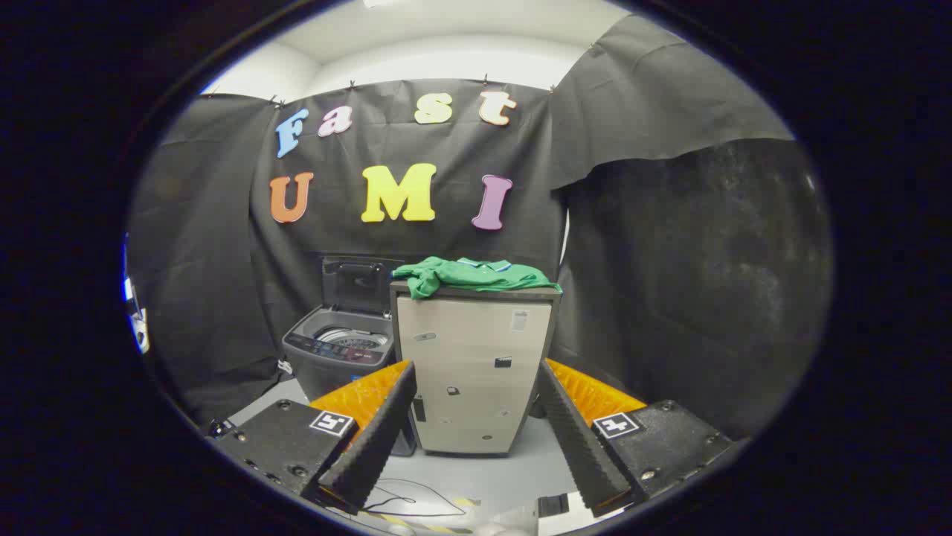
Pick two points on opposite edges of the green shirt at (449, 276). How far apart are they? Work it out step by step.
Actual span ≈ 38.6 cm
Edge pixels: (394, 279), (543, 272)
Apparent span = √((543 − 394)² + (279 − 272)²) = 149 px
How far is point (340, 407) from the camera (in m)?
0.074
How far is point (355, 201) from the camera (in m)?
0.998
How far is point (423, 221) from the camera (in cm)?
105.2
